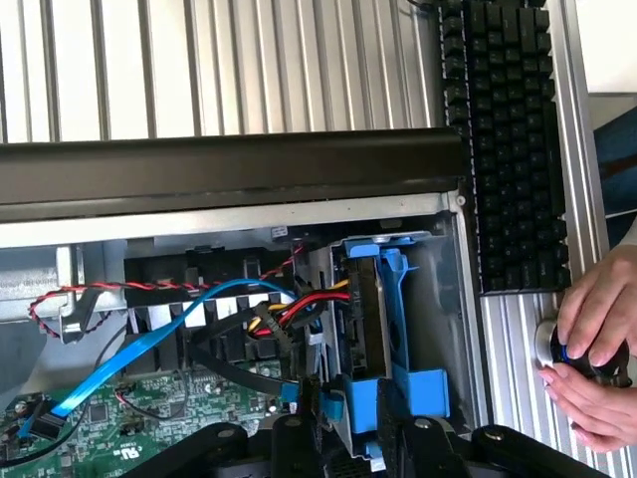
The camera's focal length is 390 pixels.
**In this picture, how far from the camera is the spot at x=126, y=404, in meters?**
The camera is 0.302 meters from the spot at x=126, y=404.

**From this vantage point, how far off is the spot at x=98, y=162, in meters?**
Depth: 0.175 meters.

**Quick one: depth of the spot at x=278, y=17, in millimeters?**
Around 375 millimeters.

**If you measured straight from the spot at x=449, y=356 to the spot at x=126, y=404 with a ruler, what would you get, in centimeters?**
~24.5 centimeters

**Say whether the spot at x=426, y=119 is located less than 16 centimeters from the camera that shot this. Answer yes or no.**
No.

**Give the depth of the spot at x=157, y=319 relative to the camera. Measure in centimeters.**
Somewhere near 24.0 centimeters.

